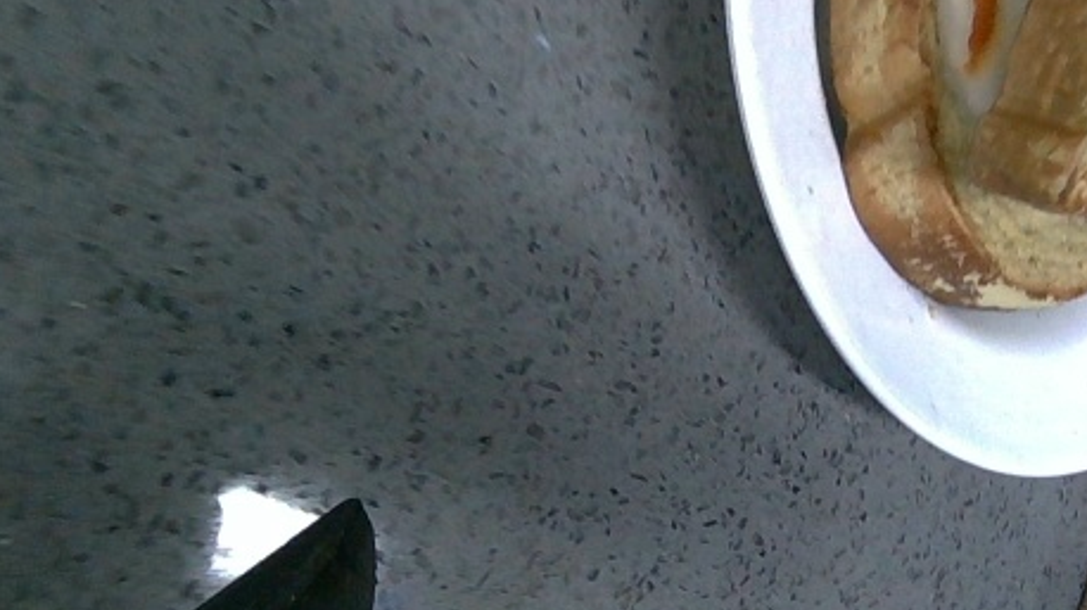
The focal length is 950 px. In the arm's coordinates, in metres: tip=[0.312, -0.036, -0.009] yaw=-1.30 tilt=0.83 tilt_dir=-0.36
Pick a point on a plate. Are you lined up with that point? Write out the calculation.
Plate: at (1062, 390)
Spot straight below the gripper: (489, 512)
Offset right in the picture ≈ 0.133 m
Offset up in the picture ≈ 0.030 m
Picture right, in the arm's axes = (cos(yaw), sin(yaw)) = (cos(-1.30), sin(-1.30)) = (0.267, -0.964)
Picture up, in the arm's axes = (-sin(yaw), cos(yaw)) = (0.964, 0.267)
Move = offset right × picture right + offset up × picture up = 0.133 × (0.267, -0.964) + 0.030 × (0.964, 0.267) = (0.064, -0.120) m
Goal = tip + move = (0.312, -0.036) + (0.064, -0.120) = (0.376, -0.156) m
Length of the move = √(0.064² + (-0.120)²) = 0.136 m
Lined up (within 0.02 m)? 0.136 ≥ 0.02, so no
